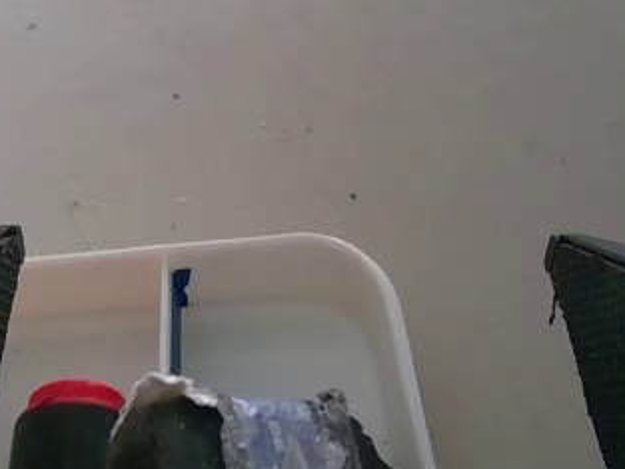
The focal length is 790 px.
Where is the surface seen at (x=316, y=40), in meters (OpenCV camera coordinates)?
(0.001, -0.052, 0.211)

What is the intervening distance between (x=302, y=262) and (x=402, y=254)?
20 mm

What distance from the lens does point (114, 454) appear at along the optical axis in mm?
123

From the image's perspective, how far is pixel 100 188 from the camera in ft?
0.580

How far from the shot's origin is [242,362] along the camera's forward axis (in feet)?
0.489

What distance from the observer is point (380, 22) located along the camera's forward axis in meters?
0.215

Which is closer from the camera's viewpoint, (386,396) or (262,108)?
(386,396)

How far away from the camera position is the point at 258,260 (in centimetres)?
15.8

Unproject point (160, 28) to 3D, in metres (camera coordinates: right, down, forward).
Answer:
(-0.043, -0.058, 0.218)

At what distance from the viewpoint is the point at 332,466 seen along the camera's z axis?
125 millimetres

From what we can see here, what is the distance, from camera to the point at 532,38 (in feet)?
0.678

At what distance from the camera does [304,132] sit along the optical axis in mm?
187

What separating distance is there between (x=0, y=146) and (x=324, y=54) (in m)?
0.086

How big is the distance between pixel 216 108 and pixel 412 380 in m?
0.091

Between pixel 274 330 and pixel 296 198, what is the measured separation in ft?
0.105

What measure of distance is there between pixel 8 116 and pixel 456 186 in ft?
0.369

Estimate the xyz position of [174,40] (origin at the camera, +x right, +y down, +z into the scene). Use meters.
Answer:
(-0.038, -0.054, 0.215)

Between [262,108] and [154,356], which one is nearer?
[154,356]

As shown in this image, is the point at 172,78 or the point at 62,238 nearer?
the point at 62,238

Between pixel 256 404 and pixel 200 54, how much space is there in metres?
0.115

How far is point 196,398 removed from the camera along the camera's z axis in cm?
12.5
